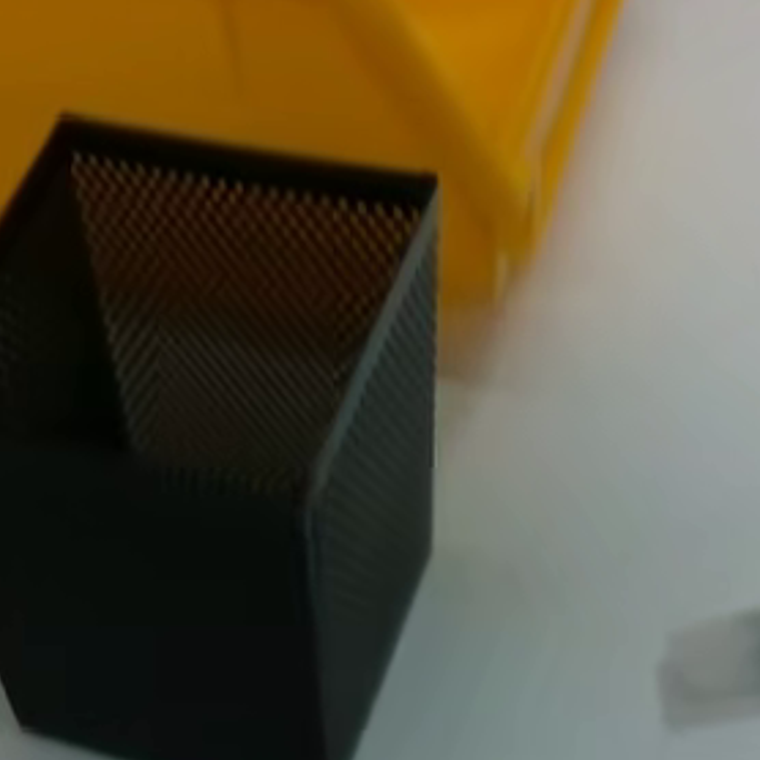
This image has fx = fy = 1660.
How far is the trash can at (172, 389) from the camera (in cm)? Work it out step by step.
Real size ≈ 12.5 cm
Edges: (116, 753), (211, 145)
Apparent size = √((211 − 116)² + (753 − 145)²) = 615 px
Distance from the camera = focal length × real size ÷ apparent size = 1660 × 12.5 ÷ 615 = 33.7 cm
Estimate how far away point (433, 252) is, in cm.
28.5
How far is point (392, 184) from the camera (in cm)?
28.5
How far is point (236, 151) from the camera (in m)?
0.29
